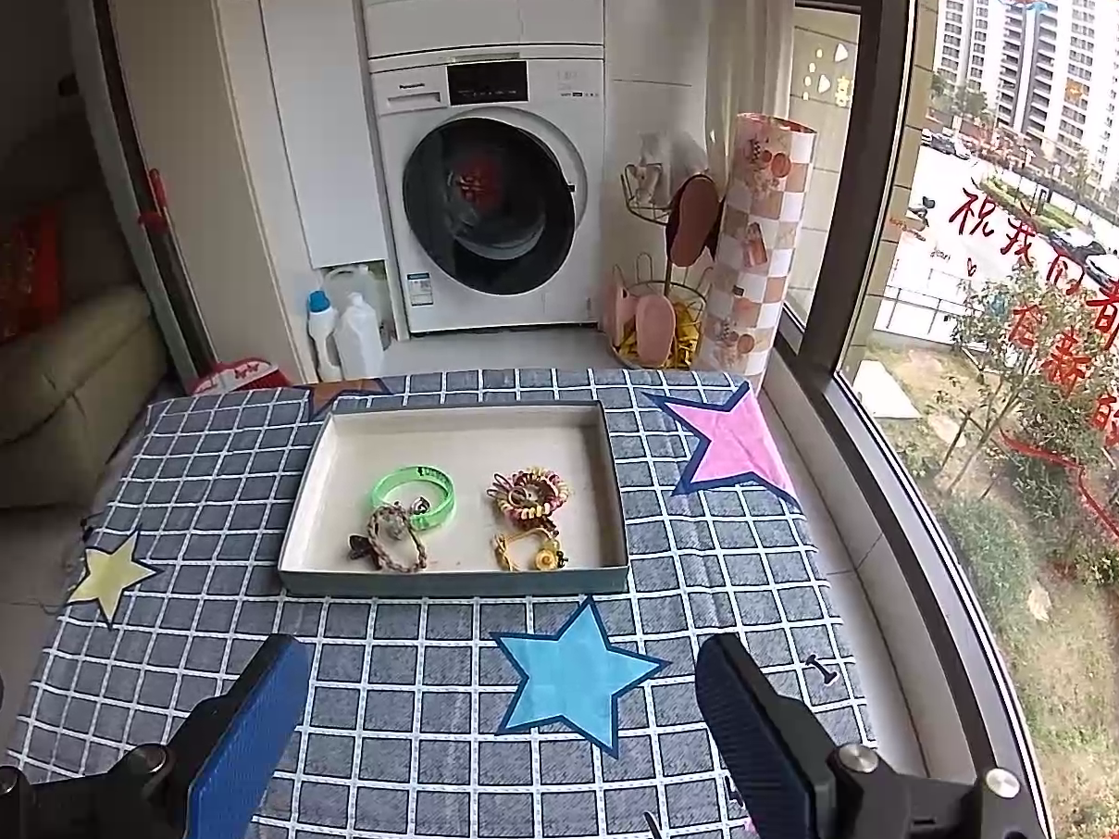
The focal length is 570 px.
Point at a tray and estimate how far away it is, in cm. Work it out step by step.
Location: (496, 438)
Edge pixels: (293, 507), (618, 496)
Size in pixels = sqrt((618 - 293)^2 + (507 - 496)^2) = 325 px
True size ≈ 30.5 cm
Distance from the camera = focal length * true size / size in pixels = 570 * 30.5 / 325 = 53.5 cm
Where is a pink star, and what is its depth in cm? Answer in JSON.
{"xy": [738, 446], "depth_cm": 56.9}
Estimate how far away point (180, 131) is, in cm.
92.6
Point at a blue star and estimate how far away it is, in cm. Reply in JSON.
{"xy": [573, 676], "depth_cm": 41.1}
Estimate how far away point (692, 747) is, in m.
0.363
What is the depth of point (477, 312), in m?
1.655
